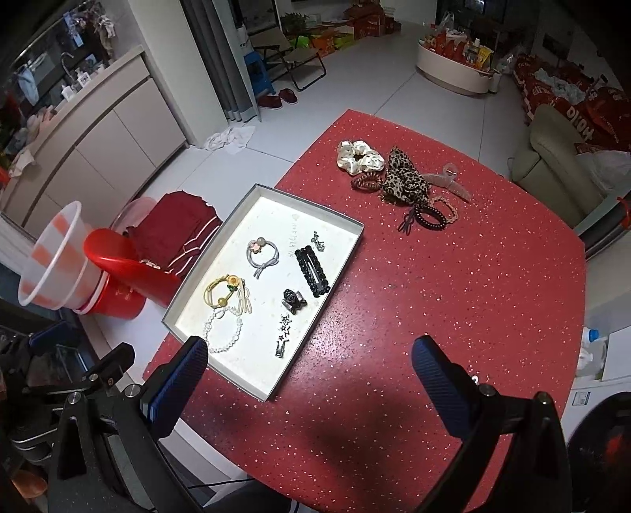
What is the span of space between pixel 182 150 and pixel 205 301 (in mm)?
1554

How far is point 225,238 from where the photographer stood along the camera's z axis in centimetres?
40.4

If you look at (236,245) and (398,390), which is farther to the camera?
(236,245)

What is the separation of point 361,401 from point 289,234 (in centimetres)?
28.1

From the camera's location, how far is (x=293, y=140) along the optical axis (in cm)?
129.3

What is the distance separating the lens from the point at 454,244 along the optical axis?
36.4cm

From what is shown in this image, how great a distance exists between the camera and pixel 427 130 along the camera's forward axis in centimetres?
125.9

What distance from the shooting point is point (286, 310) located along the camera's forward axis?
351mm

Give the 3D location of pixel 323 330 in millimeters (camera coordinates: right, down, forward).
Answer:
(20, 87, 338)

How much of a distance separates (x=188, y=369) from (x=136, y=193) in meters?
1.65

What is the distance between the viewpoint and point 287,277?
0.37 meters

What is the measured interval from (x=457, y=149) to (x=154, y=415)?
169.7cm

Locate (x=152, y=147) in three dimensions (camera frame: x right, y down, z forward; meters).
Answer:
(-0.974, -0.757, 1.136)

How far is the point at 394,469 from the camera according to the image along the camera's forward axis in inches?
9.72

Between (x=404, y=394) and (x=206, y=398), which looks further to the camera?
(x=206, y=398)

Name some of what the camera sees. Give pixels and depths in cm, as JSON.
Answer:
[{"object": "scrunchies", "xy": [360, 155], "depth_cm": 44.1}, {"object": "tray", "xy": [347, 224], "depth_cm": 37.4}]

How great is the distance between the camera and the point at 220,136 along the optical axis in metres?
1.36

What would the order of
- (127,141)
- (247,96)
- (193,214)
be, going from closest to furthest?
1. (193,214)
2. (127,141)
3. (247,96)
